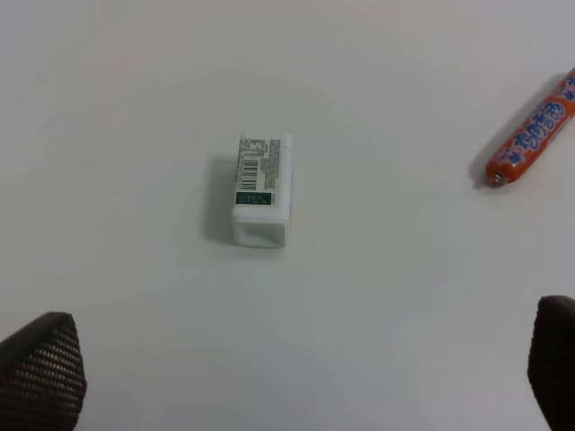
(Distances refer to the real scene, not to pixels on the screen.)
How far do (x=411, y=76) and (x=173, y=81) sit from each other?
0.698ft

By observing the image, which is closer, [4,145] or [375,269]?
[375,269]

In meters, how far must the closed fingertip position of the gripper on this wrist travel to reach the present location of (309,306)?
0.26

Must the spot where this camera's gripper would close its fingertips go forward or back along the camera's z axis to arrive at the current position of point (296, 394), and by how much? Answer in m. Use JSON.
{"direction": "forward", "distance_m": 0.228}

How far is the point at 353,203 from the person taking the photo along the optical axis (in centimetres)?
42.6

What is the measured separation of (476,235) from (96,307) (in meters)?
0.28

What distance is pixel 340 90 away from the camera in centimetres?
48.8

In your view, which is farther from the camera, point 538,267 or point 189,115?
point 189,115

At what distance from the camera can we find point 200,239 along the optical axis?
405 millimetres

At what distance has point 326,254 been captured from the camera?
1.317 feet

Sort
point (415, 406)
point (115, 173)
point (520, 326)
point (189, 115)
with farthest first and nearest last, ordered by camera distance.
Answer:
point (189, 115) > point (115, 173) > point (520, 326) > point (415, 406)

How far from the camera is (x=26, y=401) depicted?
0.318 feet

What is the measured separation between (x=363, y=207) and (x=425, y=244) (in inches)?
2.13

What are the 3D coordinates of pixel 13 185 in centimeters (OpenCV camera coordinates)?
(-21.3, -2.4, 42.6)

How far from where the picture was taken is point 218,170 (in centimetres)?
43.9

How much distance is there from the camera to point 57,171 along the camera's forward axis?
0.43m

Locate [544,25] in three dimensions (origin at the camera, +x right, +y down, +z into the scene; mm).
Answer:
(248, -187, 540)

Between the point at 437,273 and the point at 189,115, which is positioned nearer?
the point at 437,273

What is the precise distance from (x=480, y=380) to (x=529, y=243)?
115 mm

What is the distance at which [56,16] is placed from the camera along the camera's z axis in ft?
1.73

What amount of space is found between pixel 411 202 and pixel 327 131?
0.310 ft

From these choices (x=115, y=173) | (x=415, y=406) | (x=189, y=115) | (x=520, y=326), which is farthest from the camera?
(x=189, y=115)

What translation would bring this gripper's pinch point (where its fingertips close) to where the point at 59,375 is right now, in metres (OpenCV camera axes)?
(-0.049, 0.003, -0.011)

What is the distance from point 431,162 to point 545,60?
0.564 ft

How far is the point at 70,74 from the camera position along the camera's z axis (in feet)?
1.60

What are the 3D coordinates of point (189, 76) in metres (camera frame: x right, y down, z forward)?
(-0.090, -0.125, 0.491)

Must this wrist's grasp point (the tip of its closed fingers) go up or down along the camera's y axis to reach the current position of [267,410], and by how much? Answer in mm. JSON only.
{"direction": "down", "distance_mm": 93}
